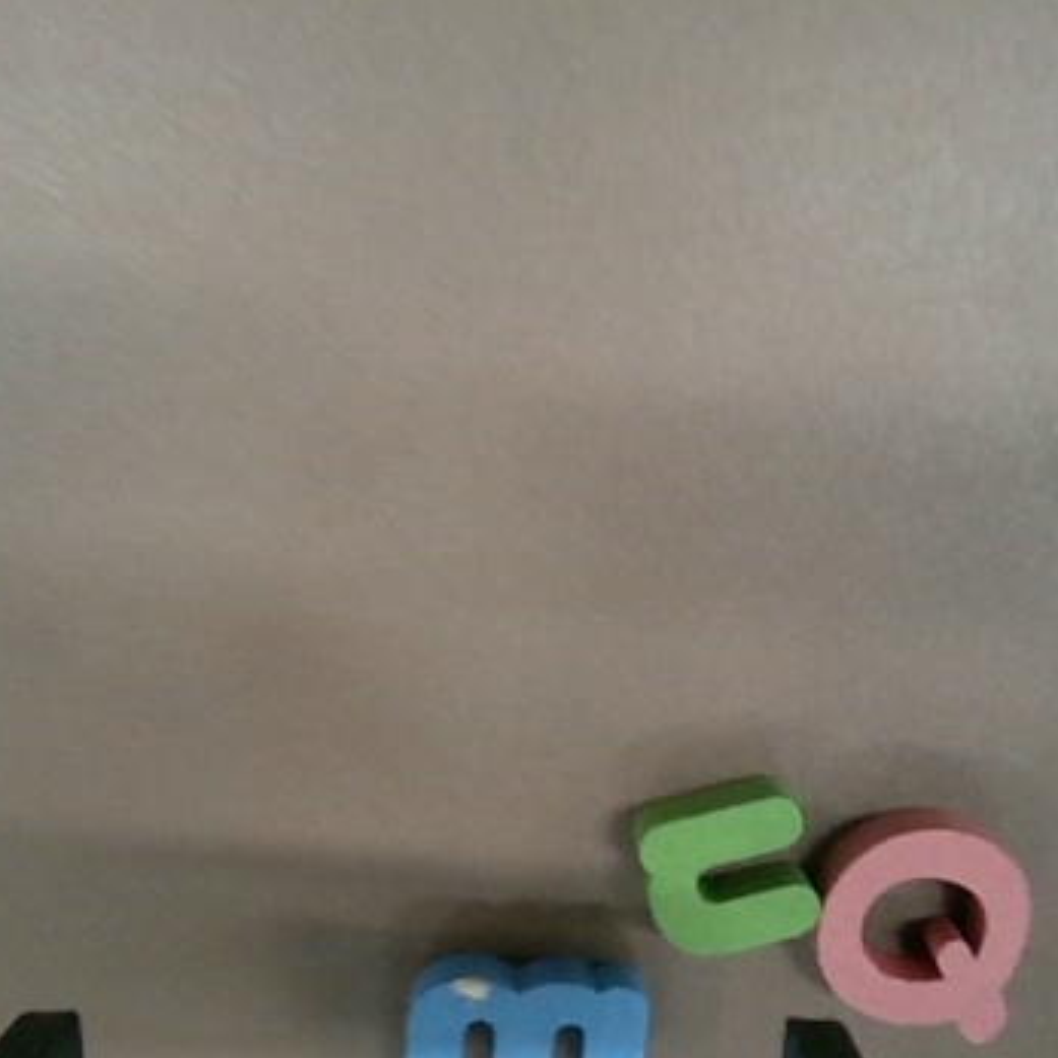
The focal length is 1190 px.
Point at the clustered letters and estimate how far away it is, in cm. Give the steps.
Pixel: (739, 937)
Edges: (709, 789), (745, 952)
Span in pixels = √((745 - 709)² + (952 - 789)²) = 167 px
Actual span ≈ 2.5 cm
Depth = focal length × actual span / span in pixels = 1190 × 2.5 / 167 = 17.8 cm
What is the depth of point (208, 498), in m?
0.165
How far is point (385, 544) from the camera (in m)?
0.167
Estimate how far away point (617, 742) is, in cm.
17.5
